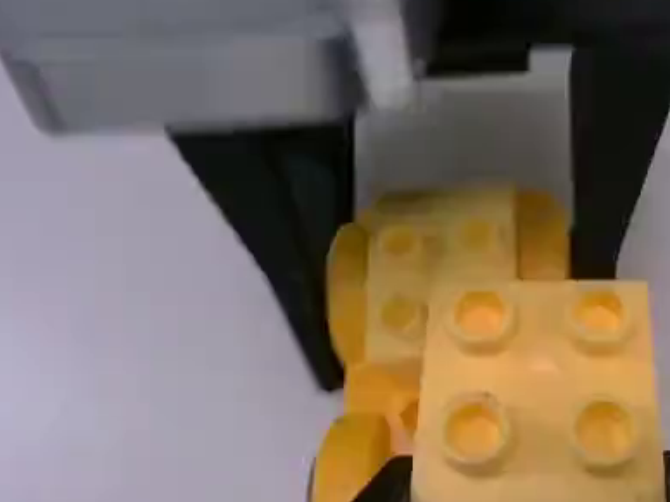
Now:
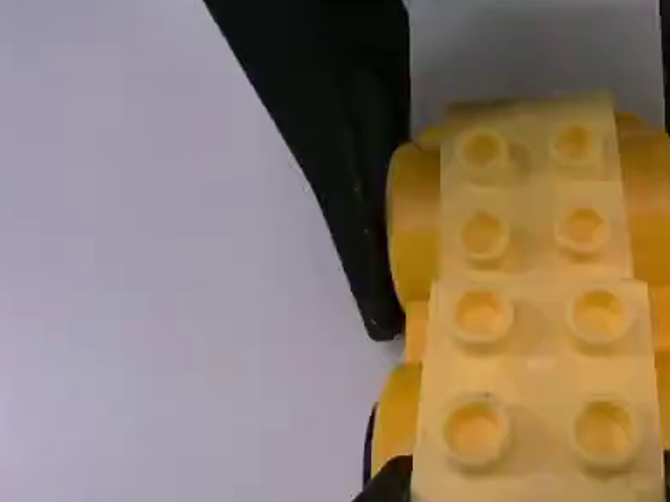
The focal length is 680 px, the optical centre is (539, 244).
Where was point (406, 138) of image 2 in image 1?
moved
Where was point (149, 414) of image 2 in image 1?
[74, 420]
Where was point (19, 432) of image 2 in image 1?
out of view
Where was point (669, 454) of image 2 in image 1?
on the gripper
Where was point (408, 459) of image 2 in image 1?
on the gripper
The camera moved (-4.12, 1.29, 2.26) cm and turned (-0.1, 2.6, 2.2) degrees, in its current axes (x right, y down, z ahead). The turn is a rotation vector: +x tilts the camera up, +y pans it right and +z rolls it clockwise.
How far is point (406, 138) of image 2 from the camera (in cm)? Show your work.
In image 1: it moved, so can't triangulate
Depth ≈ 14.5 cm
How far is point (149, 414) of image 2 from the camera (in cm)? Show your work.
In image 1: (74, 420)
Lens distortion: small
Corrected for the turn = (74, 420) rotated by (0.1, -2.6, -2.2) degrees = (35, 443)
Disparity in x = 35 - 149 = -114 px
Pixels from centre = 35 - 539 = -504 px
Depth = (focal length · move right - pixels from centre · move ahead) / disparity = (680 · (-4.12) - (-504) · 2.26) / (-114) = (-2801.6 - (-1139.04)) / (-114) = -1662.56 / (-114) = 14.6 cm
